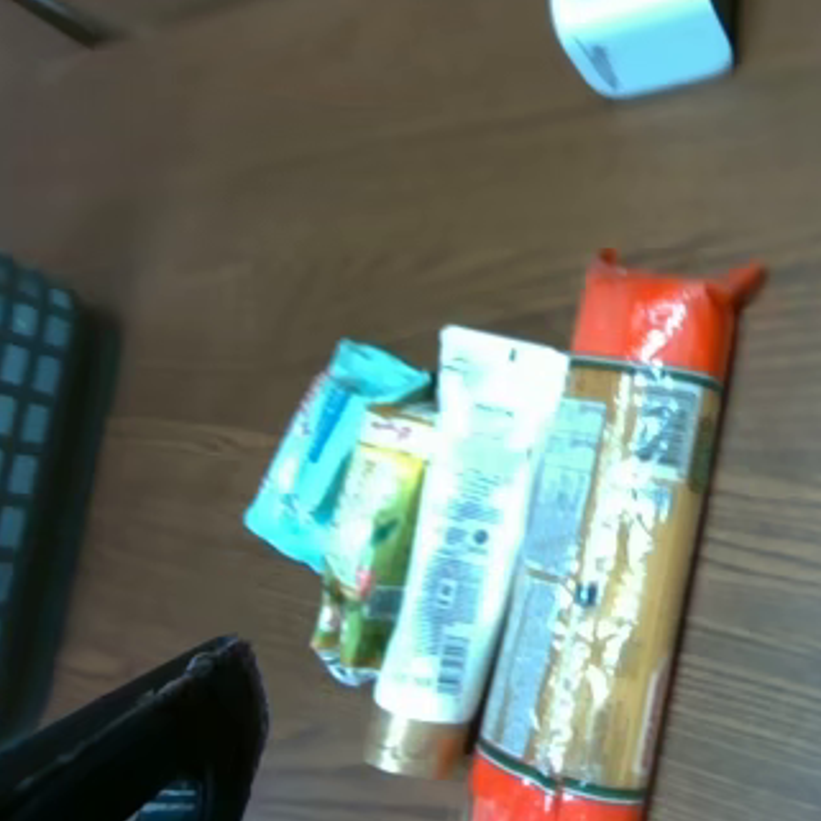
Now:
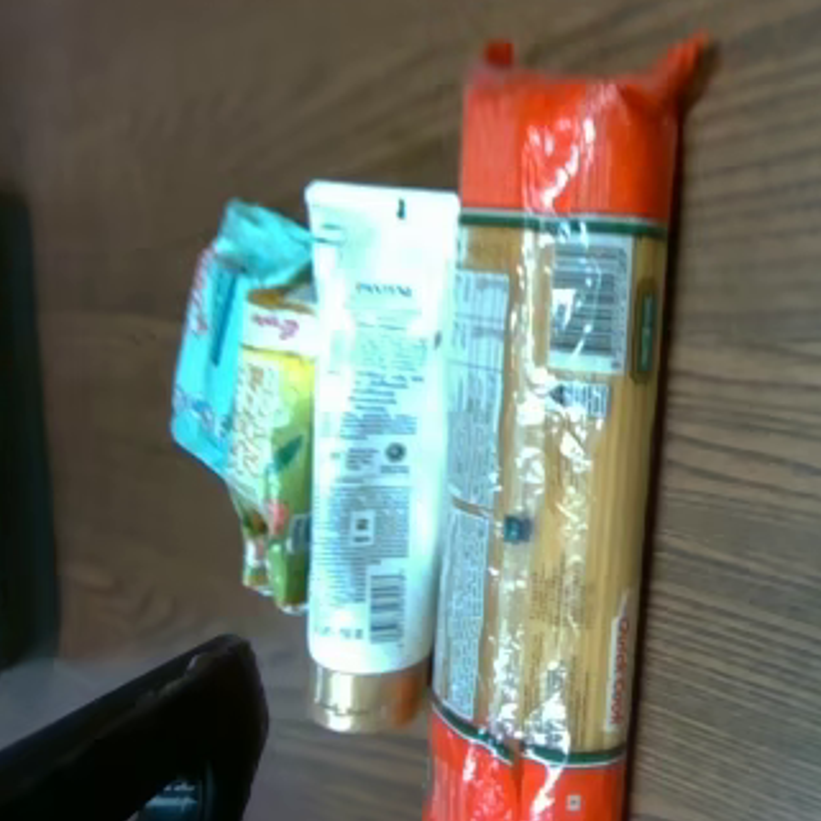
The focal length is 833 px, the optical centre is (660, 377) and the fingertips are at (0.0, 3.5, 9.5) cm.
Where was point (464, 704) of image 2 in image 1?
[515, 744]
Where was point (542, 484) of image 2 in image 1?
[611, 560]
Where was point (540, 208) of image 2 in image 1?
[637, 359]
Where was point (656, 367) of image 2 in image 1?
[704, 483]
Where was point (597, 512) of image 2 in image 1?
[652, 585]
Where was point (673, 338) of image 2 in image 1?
[717, 466]
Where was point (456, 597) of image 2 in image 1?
[523, 651]
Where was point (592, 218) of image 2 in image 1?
[675, 370]
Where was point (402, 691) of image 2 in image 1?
[447, 746]
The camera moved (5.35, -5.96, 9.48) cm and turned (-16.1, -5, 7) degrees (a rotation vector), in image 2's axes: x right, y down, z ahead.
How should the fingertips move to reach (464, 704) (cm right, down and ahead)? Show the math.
Match in image 1: (515, 744)
Lens distortion: small
With the camera's turn undone = (515, 744) rotated by (16.1, 5, -7) degrees = (626, 497)
Parallax in y = 497 - 704 = -207 px
Pixels from centre = 497 - 377 = 120 px
Depth = (focal length * move down - pixels from centre * move ahead) / parallax = (833 * (-5.96) - 120 * 9.48) / (-207) = (-4964.68 - 1137.6) / (-207) = -6102.28 / (-207) = 29.5 cm
Right of the camera = (x - centre x) * depth / focal length = (464 - 660) * 29.5 / 833 = -6.9 cm
Down from the camera = (y - centre y) * depth / focal length = (704 - 377) * 29.5 / 833 = 11.6 cm
Offset = (right, down, depth) - fingertips = (-6.9, 11.6, 29.5) - (0.0, 3.5, 9.5) = (-6.9, 8.1, 20.0) cm
Between the fingers? no
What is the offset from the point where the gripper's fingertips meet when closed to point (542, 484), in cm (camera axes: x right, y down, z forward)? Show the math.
Match in image 1: (611, 560)
Lens distortion: small
With the camera's turn undone = (611, 560) rotated by (16.1, 5, -7) degrees = (692, 323)
Parallax in y = 323 - 484 = -161 px
Pixels from centre = 323 - 377 = -54 px
Depth = (focal length * move down - pixels from centre * move ahead) / parallax = (833 * (-5.96) - (-54) * 9.48) / (-161) = (-4964.68 - (-511.92)) / (-161) = -4452.76 / (-161) = 27.7 cm
Right of the camera = (x - centre x) * depth / focal length = (542 - 660) * 27.7 / 833 = -3.9 cm
Down from the camera = (y - centre y) * depth / focal length = (484 - 377) * 27.7 / 833 = 3.6 cm
Offset = (right, down, depth) - fingertips = (-3.9, 3.6, 27.7) - (0.0, 3.5, 9.5) = (-3.9, 0.1, 18.2) cm
Between the fingers? no
